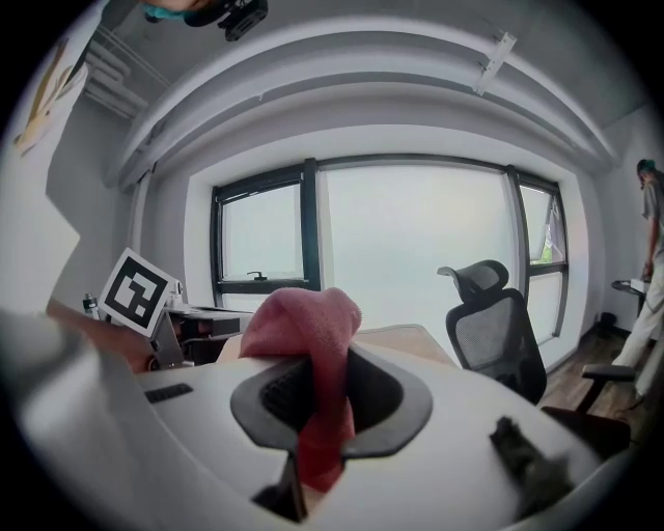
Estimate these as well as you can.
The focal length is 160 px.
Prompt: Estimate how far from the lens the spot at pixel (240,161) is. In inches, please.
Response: about 34.8 in

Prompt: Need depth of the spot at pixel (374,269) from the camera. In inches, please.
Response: about 41.3 in

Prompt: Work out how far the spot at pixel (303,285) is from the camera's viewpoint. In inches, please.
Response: about 40.7 in

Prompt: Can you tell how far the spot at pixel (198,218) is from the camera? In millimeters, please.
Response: about 1021 mm

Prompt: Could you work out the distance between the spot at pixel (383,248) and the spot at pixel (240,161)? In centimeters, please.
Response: about 118.1 cm

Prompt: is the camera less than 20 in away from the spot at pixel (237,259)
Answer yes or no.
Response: no

